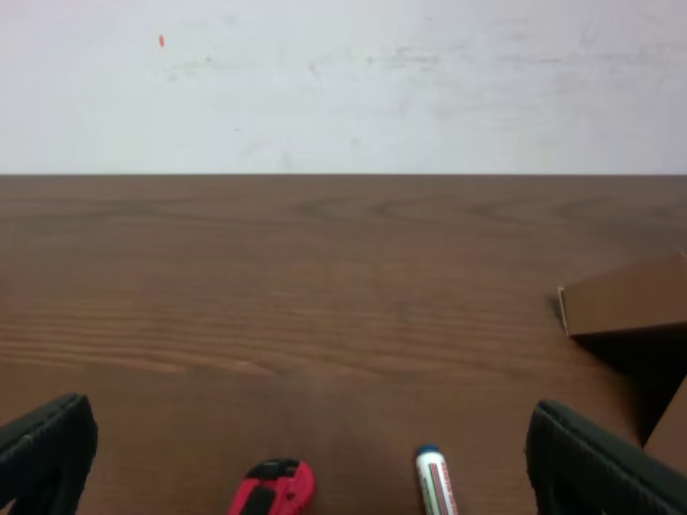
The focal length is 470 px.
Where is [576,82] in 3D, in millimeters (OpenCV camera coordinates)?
(259, -197, 539)

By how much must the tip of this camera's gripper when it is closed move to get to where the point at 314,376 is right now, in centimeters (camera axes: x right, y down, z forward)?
(-1.2, 4.8, 22.5)

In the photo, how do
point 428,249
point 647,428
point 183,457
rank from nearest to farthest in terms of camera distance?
point 183,457 < point 647,428 < point 428,249

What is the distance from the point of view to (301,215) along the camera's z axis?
0.514 metres

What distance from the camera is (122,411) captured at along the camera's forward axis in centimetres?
28.9

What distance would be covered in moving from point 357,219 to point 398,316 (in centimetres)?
16.4

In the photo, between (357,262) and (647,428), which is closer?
(647,428)

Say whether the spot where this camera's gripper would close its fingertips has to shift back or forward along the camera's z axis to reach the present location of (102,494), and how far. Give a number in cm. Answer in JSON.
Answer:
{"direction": "forward", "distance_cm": 14.8}

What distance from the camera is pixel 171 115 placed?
1.818 ft

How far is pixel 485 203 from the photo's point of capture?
1.798ft

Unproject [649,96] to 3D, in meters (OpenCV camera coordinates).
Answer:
(0.344, -0.182, 0.550)

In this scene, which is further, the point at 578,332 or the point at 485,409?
the point at 578,332

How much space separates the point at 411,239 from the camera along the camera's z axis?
47.7 centimetres

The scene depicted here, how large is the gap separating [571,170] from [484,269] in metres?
0.252

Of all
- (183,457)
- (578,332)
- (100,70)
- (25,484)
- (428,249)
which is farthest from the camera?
(100,70)

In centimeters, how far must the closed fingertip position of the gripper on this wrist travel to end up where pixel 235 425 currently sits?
21.1

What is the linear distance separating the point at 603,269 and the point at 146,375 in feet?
1.312

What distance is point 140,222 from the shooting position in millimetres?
496

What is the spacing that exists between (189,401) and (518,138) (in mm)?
477

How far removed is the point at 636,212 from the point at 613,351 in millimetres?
256

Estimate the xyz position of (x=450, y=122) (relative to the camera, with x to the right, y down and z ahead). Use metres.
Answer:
(0.125, -0.160, 0.562)

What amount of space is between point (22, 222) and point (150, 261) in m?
0.189

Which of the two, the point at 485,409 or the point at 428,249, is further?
the point at 428,249

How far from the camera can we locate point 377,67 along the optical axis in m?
0.528

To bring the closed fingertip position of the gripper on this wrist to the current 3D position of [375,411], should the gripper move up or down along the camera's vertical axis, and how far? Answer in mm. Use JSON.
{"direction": "down", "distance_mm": 64}

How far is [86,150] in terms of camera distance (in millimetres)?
578

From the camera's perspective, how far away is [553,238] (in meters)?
0.486
